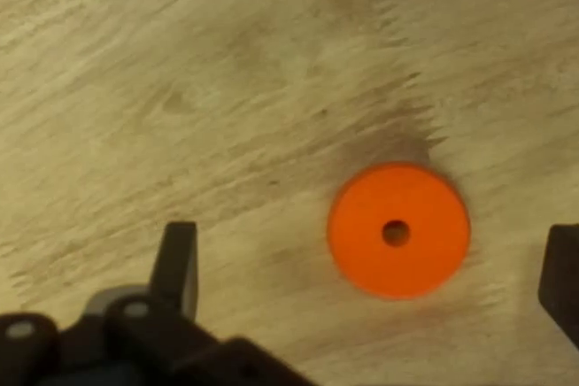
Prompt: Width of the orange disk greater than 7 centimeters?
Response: no

